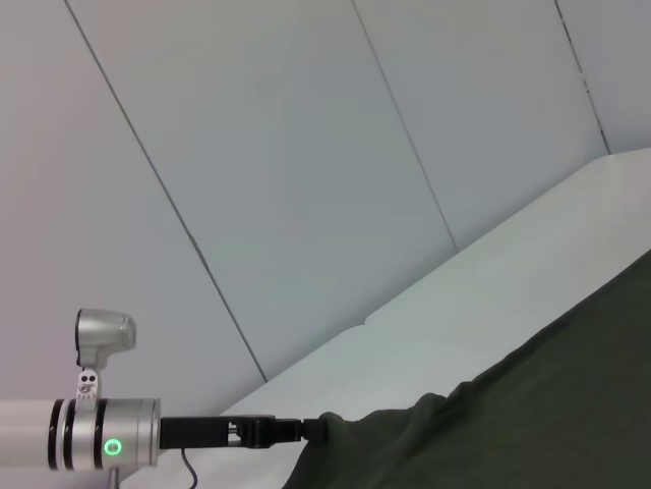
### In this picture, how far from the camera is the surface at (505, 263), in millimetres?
I'd estimate 863 mm.

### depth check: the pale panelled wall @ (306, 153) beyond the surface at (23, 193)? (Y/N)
Y

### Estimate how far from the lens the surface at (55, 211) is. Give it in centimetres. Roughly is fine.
About 77 cm.

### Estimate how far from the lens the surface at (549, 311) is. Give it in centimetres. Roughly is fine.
67 cm or so.

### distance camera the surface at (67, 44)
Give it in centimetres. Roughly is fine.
The depth is 76 cm.

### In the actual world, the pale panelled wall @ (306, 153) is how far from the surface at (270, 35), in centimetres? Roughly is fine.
My estimate is 17 cm.

